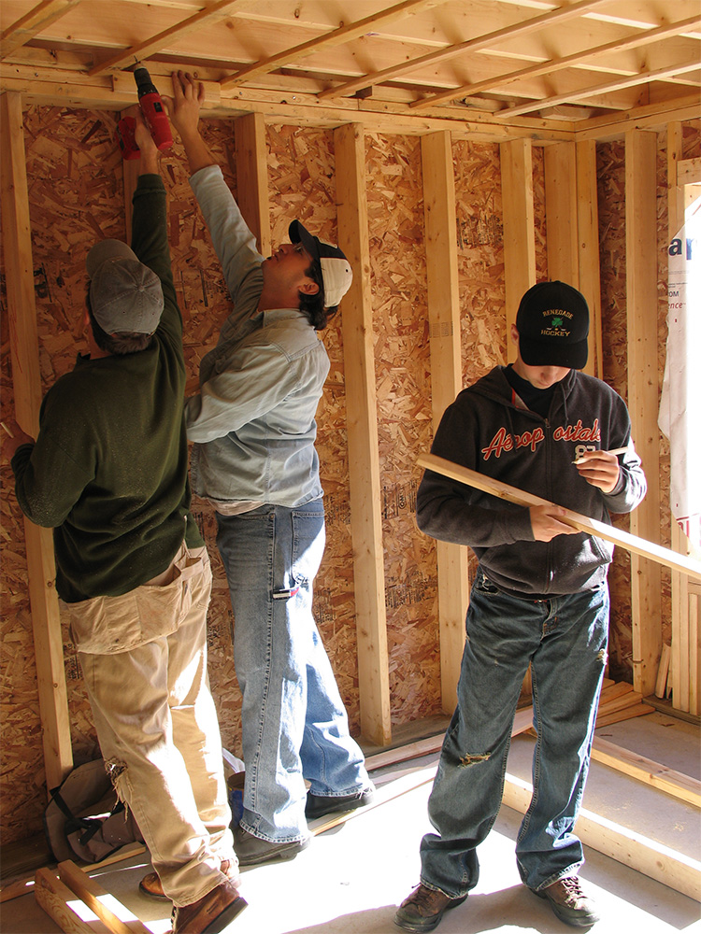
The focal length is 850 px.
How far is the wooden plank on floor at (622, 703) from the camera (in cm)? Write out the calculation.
Edges: (598, 709), (641, 695)
Real span ≈ 22.6 cm
Span in the image = √((641 − 598)² + (709 − 695)²) = 45 px
Depth = focal length × real span / span in the image = 850 × 22.6 / 45 = 426.9 cm
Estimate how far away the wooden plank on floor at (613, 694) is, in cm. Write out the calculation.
Edges: (599, 704), (633, 688)
Real span ≈ 19.5 cm
Span in the image = √((633 − 599)² + (704 − 688)²) = 38 px
Depth = focal length × real span / span in the image = 850 × 19.5 / 38 = 436.2 cm
